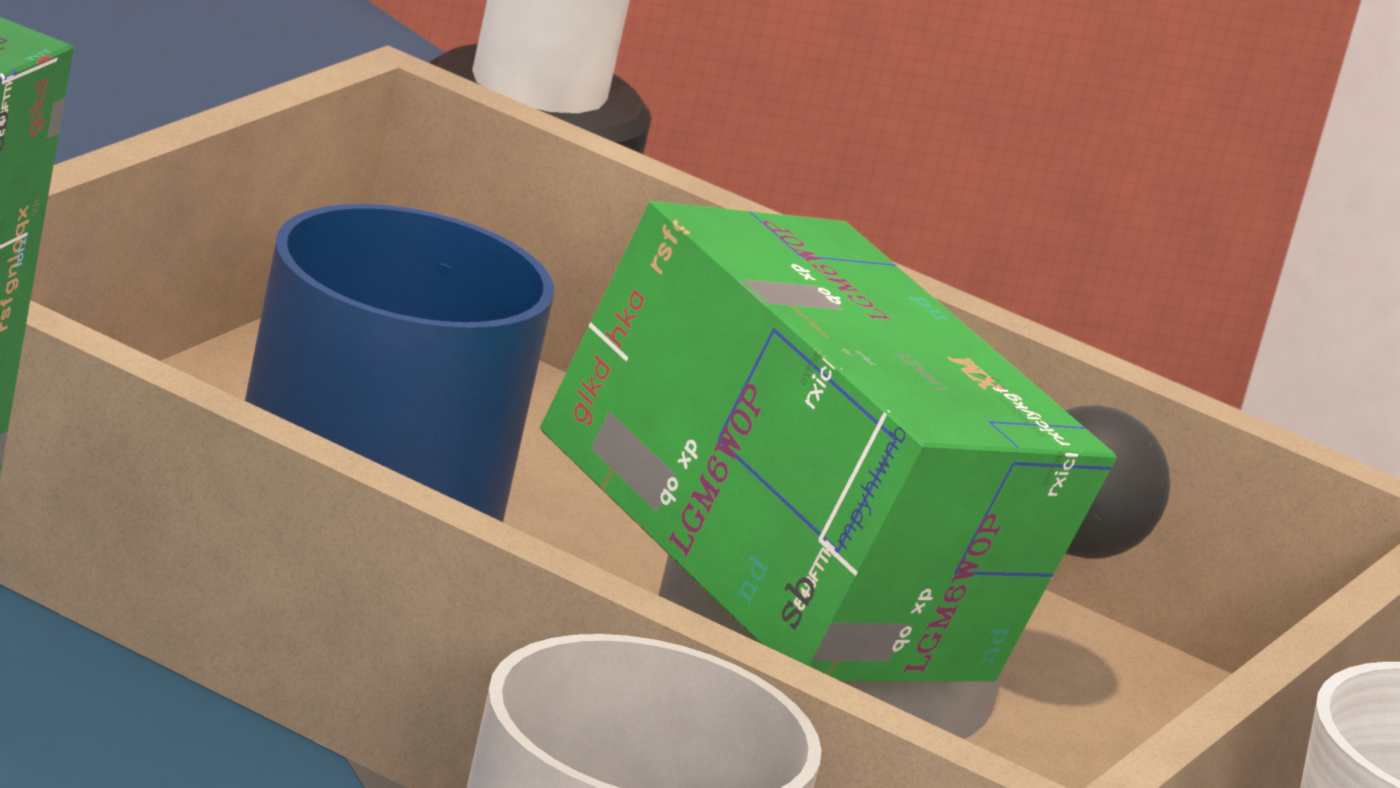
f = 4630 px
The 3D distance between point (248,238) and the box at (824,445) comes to 0.3 meters.
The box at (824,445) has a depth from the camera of 1.2 meters.
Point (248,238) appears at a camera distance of 1.4 meters.
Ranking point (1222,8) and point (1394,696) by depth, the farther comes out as point (1222,8).
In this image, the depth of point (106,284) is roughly 1.3 meters.
